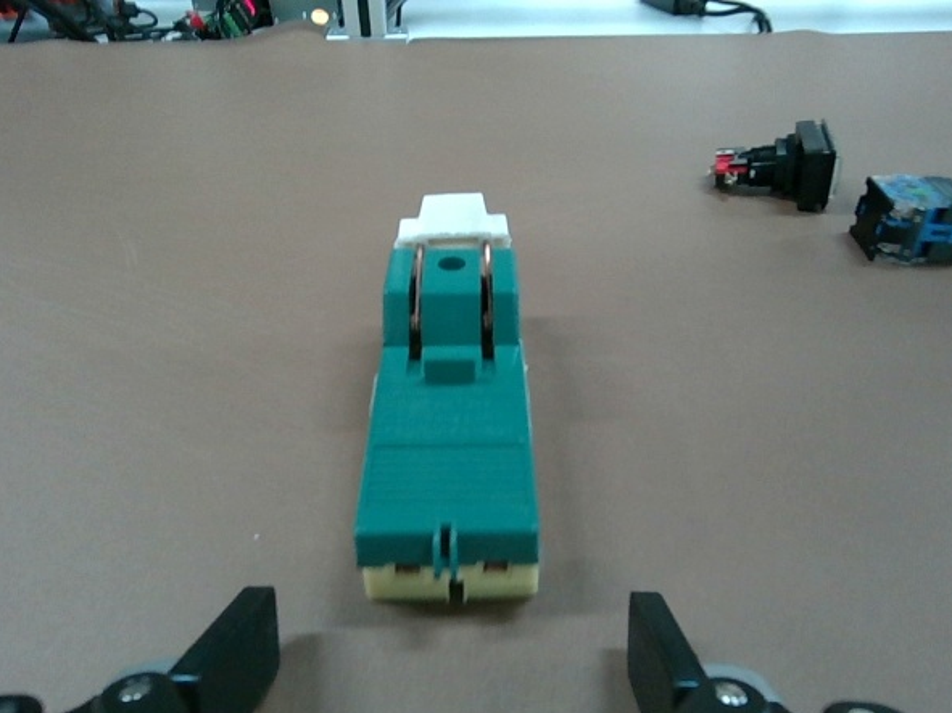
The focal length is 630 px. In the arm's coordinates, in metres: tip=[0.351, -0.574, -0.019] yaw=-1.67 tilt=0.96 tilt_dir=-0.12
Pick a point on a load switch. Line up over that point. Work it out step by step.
Load switch: at (448, 436)
Spot straight below the gripper: (452, 629)
Gap right in the image ~ 0.000 m
Gap up in the image ~ 0.031 m
Image right, in the arm's axes = (cos(yaw), sin(yaw)) = (cos(-1.67), sin(-1.67)) = (-0.099, -0.995)
Image up, in the arm's axes = (-sin(yaw), cos(yaw)) = (0.995, -0.099)
Move = gap right * image right + gap up * image up = 0.000 * (-0.099, -0.995) + 0.031 * (0.995, -0.099) = (0.031, -0.003) m
Target = tip + move = (0.351, -0.574) + (0.031, -0.003) = (0.382, -0.577) m
Distance to move = sqrt(0.031**2 + (-0.003)**2) = 0.031 m
Lined up before moving (within 0.02 m)? 0.031 >= 0.02, so no
